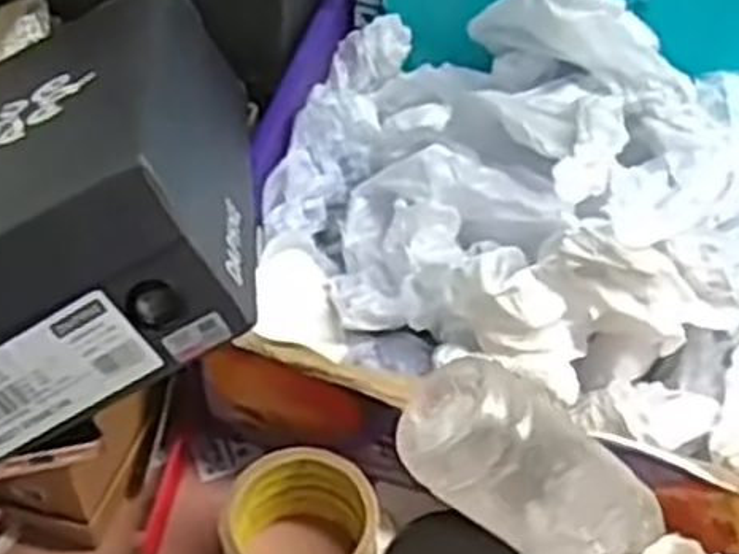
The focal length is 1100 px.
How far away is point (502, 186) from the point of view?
2.186ft

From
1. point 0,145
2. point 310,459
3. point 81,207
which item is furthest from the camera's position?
point 310,459

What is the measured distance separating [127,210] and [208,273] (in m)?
0.047

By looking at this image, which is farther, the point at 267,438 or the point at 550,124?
the point at 267,438

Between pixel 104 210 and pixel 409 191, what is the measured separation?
25.5 centimetres

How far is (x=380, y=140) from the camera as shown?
740 mm

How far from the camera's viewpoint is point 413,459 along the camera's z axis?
0.466 metres

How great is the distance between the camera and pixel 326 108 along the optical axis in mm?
692

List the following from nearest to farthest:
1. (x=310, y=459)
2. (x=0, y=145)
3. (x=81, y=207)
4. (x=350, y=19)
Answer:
(x=81, y=207) < (x=0, y=145) < (x=310, y=459) < (x=350, y=19)

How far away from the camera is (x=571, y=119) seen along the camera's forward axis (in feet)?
1.998

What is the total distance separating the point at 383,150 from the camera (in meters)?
0.741

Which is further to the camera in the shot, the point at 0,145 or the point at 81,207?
the point at 0,145

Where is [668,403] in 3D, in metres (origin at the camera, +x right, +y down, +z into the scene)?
(0.169, 0.072, 0.622)

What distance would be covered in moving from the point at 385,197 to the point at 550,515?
0.945 ft

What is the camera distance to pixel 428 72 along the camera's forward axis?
30.02 inches

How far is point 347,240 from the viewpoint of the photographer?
2.316 ft

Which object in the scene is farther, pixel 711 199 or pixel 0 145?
pixel 711 199

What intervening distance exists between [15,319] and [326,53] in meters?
0.354

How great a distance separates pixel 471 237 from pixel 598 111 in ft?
0.444

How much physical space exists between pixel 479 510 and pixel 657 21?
376 mm

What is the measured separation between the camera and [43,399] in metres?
0.518

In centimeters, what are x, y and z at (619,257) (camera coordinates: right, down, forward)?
(12.7, -1.0, 56.4)

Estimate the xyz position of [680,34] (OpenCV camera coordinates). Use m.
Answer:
(0.196, -0.153, 0.702)
